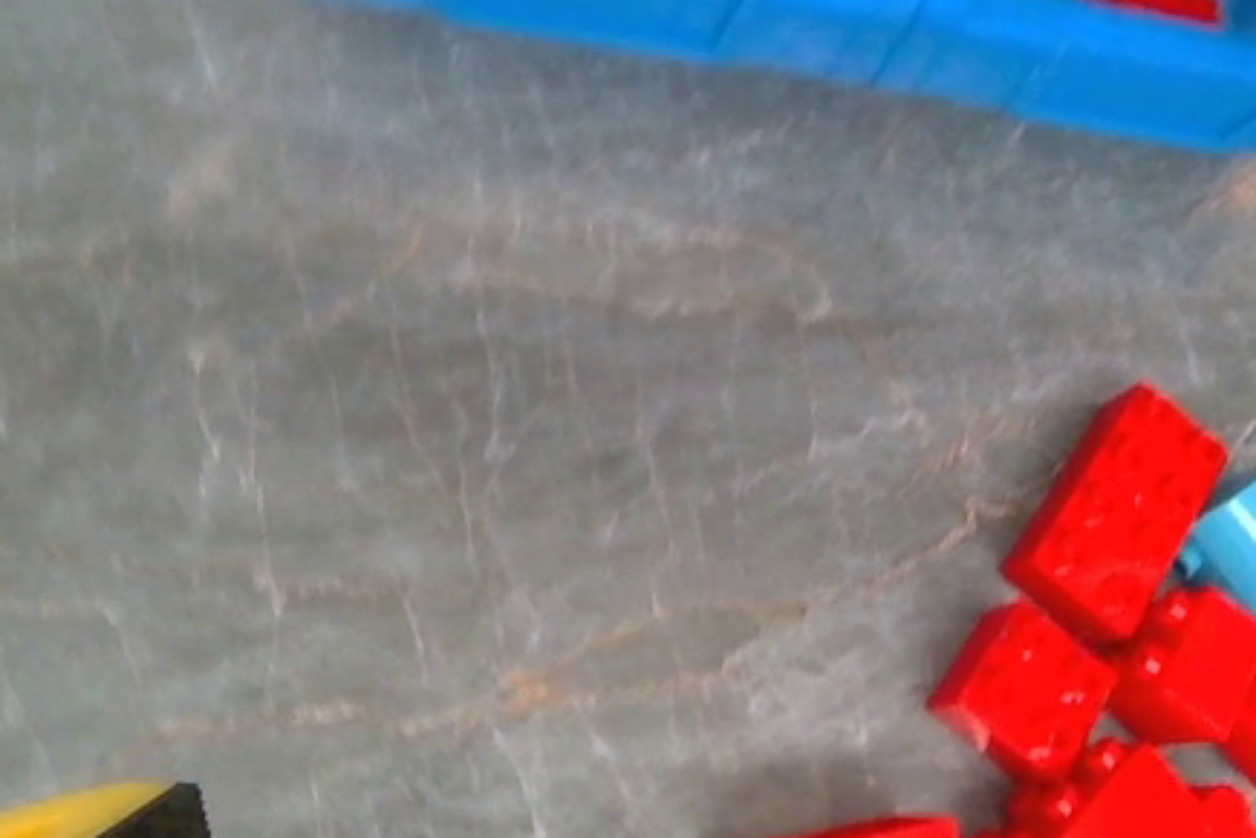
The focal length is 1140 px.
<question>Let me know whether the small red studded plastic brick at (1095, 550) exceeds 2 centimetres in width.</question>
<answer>yes</answer>
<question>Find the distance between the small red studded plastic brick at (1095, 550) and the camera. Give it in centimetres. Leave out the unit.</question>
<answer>28.3</answer>
